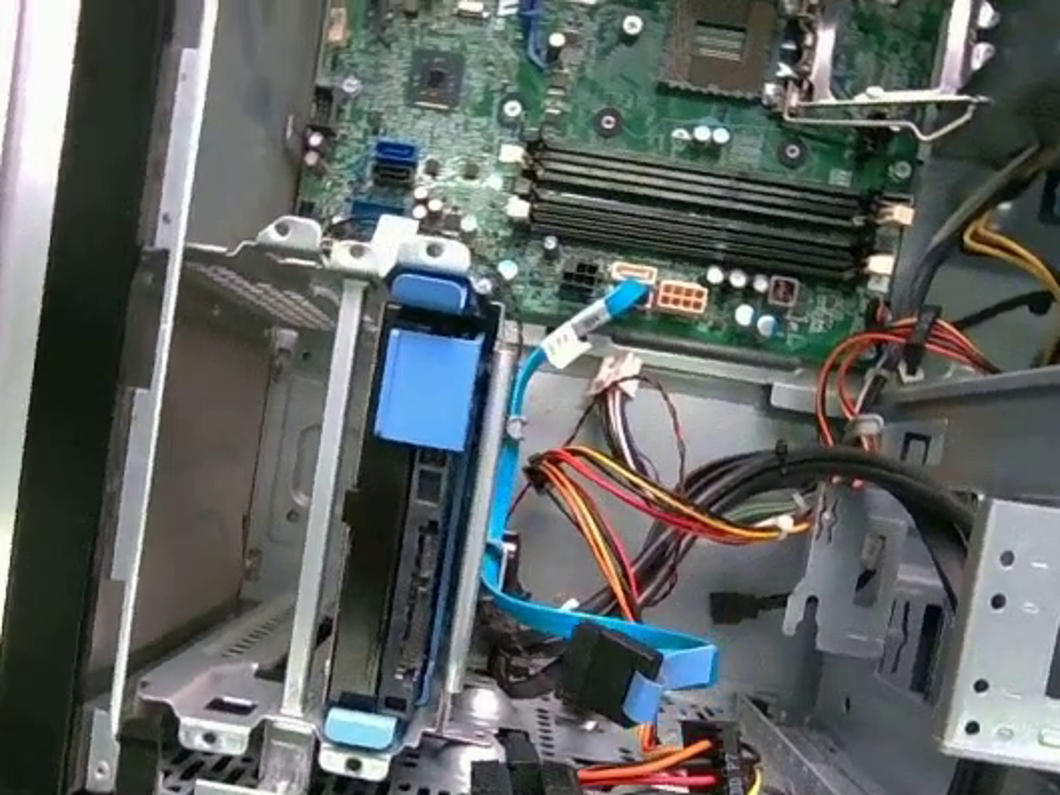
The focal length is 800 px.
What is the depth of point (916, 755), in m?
0.254
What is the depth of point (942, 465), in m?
0.264
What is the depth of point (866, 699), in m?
0.292
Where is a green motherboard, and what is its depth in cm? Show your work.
Pixel: (596, 141)
Edge pixels: (316, 113), (905, 194)
Size in the image = √((905 − 316)² + (194 − 113)²) = 595 px
Real size ≈ 23.6 cm
Depth = focal length × real size ÷ size in the image = 800 × 23.6 ÷ 595 = 31.7 cm
